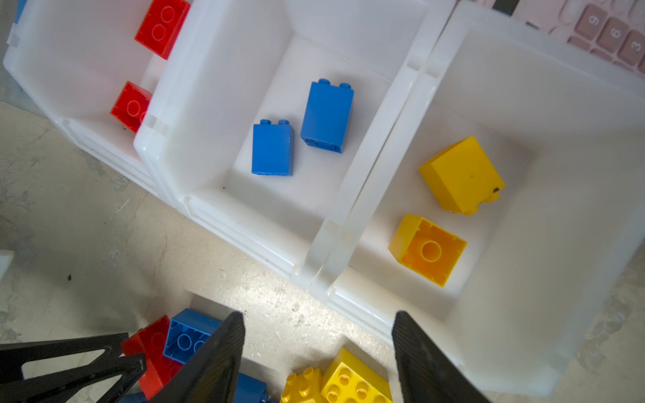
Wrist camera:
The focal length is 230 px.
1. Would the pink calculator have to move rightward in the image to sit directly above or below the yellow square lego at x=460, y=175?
no
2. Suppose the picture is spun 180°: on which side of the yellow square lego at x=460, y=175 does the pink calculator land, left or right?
left
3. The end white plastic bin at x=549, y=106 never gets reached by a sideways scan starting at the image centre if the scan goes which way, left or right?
left
